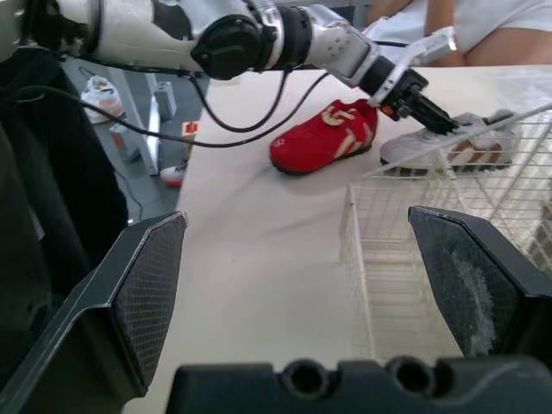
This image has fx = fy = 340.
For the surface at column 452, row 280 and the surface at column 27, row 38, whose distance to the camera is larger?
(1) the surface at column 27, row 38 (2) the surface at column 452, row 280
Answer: 1
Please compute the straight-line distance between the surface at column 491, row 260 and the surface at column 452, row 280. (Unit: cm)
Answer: 1.5 centimetres
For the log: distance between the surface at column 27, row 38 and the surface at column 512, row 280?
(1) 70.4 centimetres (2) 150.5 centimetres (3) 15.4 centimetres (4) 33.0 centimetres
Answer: 4
